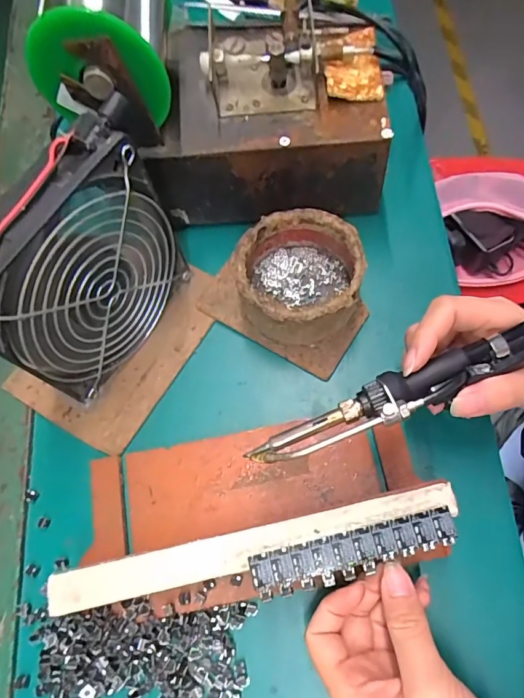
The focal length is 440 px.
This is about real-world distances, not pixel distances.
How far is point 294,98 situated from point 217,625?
326 millimetres

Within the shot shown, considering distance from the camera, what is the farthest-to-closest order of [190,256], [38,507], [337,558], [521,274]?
[521,274] → [190,256] → [38,507] → [337,558]

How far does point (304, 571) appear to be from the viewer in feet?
0.694

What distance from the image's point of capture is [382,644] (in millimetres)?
211

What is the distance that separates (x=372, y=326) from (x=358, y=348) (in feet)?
0.061

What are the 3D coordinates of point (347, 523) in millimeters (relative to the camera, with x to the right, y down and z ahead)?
(46, 94, 220)

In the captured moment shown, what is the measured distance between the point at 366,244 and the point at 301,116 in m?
0.095

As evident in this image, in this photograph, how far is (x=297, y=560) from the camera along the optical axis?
8.44 inches

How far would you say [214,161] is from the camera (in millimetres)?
298

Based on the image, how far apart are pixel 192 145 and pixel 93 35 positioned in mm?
71

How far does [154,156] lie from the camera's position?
298 mm

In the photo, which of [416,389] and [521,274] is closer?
[416,389]

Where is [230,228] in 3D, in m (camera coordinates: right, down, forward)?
(-0.022, -0.090, 0.354)

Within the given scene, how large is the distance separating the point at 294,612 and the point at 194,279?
23.4 centimetres

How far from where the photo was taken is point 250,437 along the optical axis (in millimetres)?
279

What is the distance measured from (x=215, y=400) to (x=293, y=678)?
174 millimetres

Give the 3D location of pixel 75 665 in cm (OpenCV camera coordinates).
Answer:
(-10.4, 17.8, 23.6)

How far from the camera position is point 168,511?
26.6cm

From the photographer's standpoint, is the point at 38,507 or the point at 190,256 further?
the point at 190,256

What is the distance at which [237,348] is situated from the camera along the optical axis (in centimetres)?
31.4

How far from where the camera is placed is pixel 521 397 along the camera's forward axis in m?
0.210

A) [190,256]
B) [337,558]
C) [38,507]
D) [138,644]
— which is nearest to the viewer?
[337,558]

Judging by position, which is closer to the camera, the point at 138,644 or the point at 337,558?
the point at 337,558
